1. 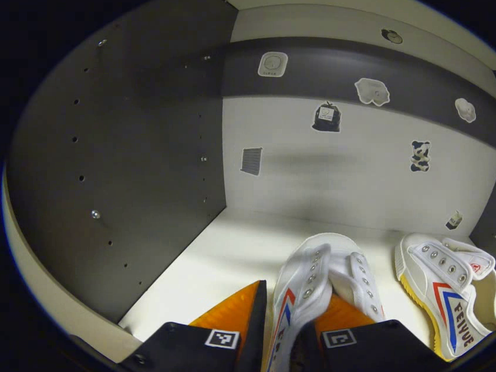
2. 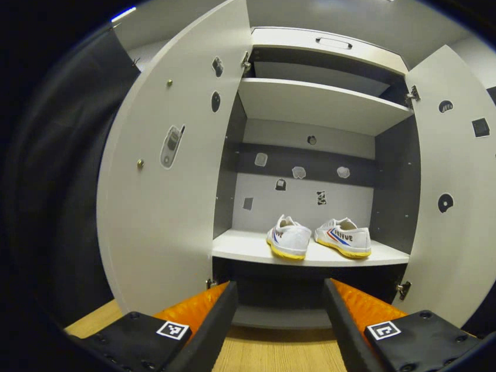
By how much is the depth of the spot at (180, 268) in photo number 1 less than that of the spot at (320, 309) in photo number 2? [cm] 22.4 cm
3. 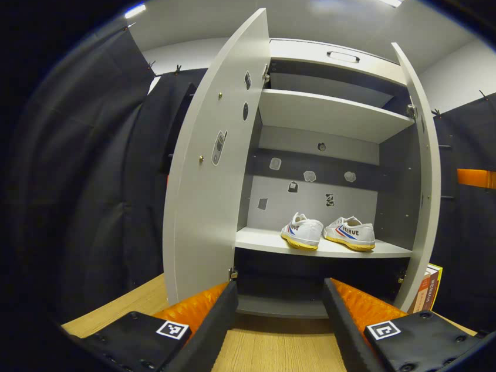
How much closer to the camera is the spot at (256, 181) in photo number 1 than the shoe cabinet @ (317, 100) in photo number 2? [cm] 16.5 cm
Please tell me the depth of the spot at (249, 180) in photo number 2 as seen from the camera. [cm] 64.7 cm
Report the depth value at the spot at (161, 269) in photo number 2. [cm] 18.1 cm
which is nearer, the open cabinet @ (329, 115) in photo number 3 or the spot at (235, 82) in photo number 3 The spot at (235, 82) in photo number 3
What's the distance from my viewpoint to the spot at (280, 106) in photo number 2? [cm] 53.7 cm
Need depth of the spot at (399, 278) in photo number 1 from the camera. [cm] 12.8 cm
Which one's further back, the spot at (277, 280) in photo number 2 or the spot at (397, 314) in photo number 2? The spot at (277, 280) in photo number 2
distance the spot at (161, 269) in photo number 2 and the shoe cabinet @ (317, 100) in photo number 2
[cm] 56.0 cm
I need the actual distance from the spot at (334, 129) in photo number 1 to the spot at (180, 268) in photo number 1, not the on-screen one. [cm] 27.2 cm
